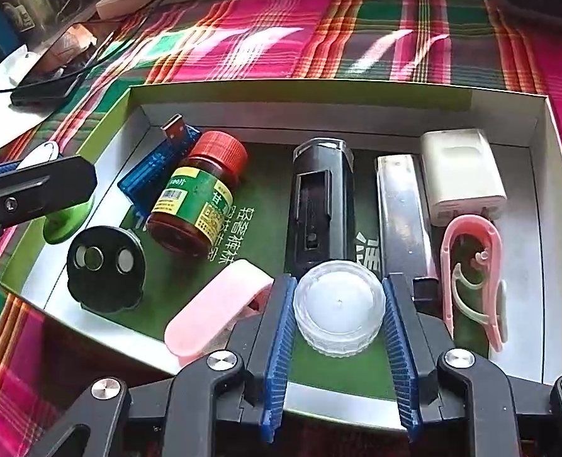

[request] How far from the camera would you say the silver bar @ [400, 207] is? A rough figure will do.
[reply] In this image, the depth of the silver bar @ [400, 207] is roughly 0.16 metres.
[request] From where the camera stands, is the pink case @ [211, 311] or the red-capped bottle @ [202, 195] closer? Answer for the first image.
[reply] Of the pink case @ [211, 311] and the red-capped bottle @ [202, 195], the shallower in depth is the pink case.
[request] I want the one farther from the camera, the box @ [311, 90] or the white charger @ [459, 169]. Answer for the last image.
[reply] In terms of distance to the camera, between the box @ [311, 90] and the white charger @ [459, 169] the larger belongs to the box.
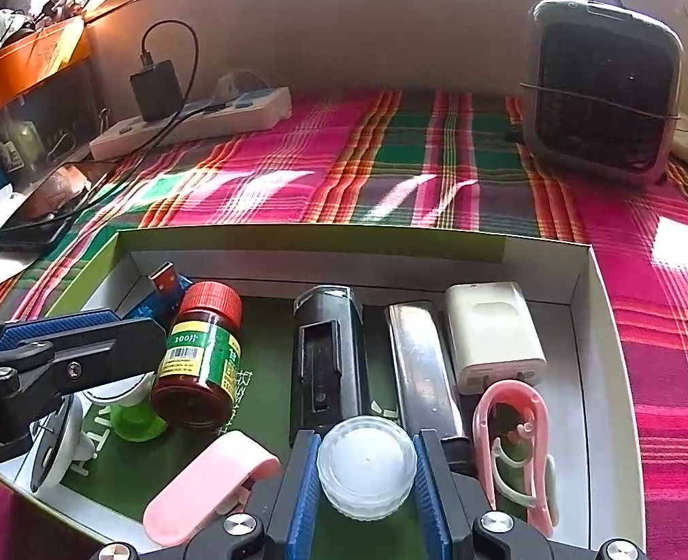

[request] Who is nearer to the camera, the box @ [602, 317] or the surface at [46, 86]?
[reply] Measured from the camera, the closer of the box @ [602, 317] and the surface at [46, 86] is the box @ [602, 317].
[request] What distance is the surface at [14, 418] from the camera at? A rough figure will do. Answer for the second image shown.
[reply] The estimated depth of the surface at [14, 418] from the camera is 0.07 metres.
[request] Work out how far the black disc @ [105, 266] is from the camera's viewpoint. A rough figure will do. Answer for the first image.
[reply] The z-distance from the camera to the black disc @ [105, 266] is 0.17 metres.
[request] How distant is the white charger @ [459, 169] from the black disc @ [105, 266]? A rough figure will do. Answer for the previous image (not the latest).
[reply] A string stretched from the black disc @ [105, 266] to the white charger @ [459, 169] would measure 0.16 metres.
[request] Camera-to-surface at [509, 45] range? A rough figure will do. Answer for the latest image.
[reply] From where the picture was taken, the surface at [509, 45] is about 0.38 metres away.
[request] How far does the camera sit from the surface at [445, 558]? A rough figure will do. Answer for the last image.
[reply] The surface at [445, 558] is at a depth of 0.06 metres.
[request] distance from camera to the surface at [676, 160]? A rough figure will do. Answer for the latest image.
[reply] The range from the camera to the surface at [676, 160] is 0.30 metres.
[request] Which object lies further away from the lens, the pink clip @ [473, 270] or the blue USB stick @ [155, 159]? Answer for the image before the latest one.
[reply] Measured from the camera, the farther of the pink clip @ [473, 270] and the blue USB stick @ [155, 159] is the blue USB stick.
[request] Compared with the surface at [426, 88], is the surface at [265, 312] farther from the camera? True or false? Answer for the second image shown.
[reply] false
